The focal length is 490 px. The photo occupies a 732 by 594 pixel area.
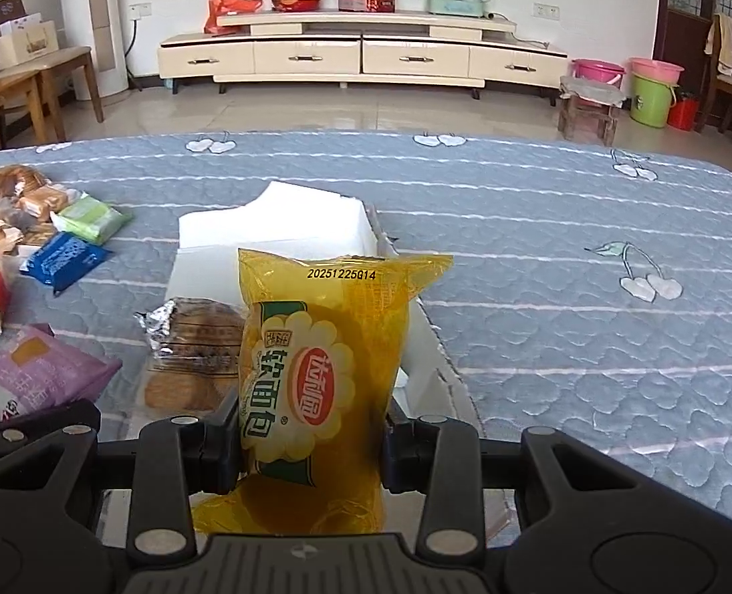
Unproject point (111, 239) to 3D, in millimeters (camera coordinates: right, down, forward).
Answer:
(-205, -46, 367)

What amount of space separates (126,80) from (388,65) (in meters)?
1.487

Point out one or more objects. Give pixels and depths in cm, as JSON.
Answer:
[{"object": "yellow bread packet", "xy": [324, 377], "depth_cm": 11.0}]

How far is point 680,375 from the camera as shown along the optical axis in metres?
0.263

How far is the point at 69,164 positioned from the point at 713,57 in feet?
9.581

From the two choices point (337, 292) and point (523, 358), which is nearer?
point (337, 292)

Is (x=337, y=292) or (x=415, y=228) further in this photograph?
(x=415, y=228)

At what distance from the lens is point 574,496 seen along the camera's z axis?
0.067m

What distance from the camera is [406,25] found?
2221 mm

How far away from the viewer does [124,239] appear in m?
0.367

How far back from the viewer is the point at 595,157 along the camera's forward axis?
52.2 centimetres

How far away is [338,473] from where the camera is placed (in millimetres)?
108

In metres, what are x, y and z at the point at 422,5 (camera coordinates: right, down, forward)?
(0.327, -1.488, 2.241)

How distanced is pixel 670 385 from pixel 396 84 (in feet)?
8.371

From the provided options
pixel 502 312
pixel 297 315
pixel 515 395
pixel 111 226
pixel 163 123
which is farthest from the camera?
pixel 163 123

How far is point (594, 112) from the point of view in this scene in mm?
1876

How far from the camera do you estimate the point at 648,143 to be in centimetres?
198.0

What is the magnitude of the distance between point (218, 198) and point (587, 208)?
1.105 feet
